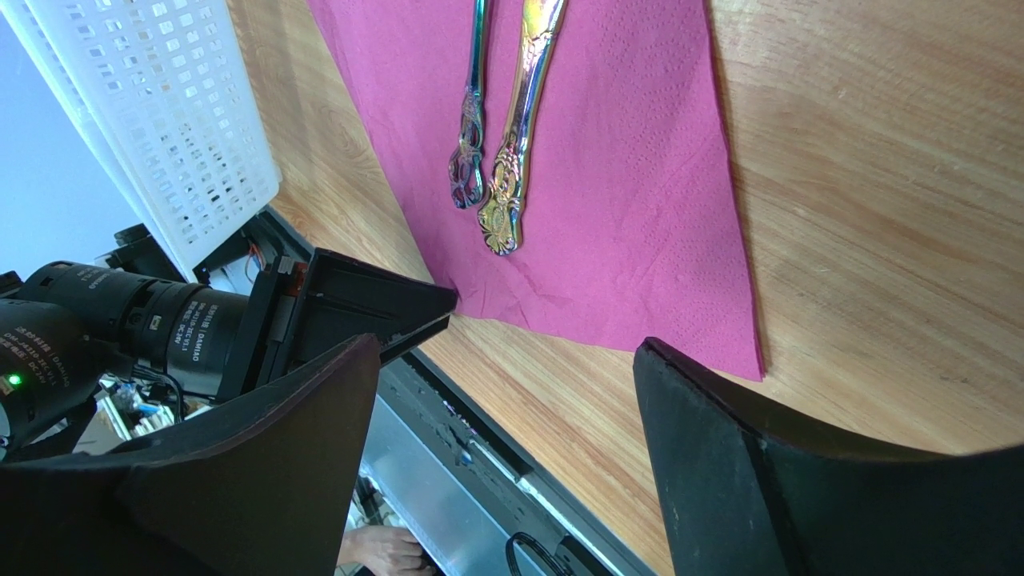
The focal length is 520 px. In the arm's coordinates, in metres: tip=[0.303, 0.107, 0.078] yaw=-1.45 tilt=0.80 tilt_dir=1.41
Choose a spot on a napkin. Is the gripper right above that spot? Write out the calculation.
Napkin: at (601, 180)
Where the gripper would land: (633, 250)
Offset right in the picture ≈ -0.017 m
Offset up in the picture ≈ 0.021 m
Picture right, in the arm's axes = (cos(yaw), sin(yaw)) = (cos(-1.45), sin(-1.45)) = (0.121, -0.993)
Picture up, in the arm's axes = (-sin(yaw), cos(yaw)) = (0.993, 0.121)
Move = offset right × picture right + offset up × picture up = -0.017 × (0.121, -0.993) + 0.021 × (0.993, 0.121) = (0.019, 0.019) m
New position = tip + move = (0.303, 0.107) + (0.019, 0.019) = (0.322, 0.126) m
Distance to move = √(0.019² + 0.019²) = 0.027 m
Lined up (within 0.02 m)? 0.027 ≥ 0.02, so no
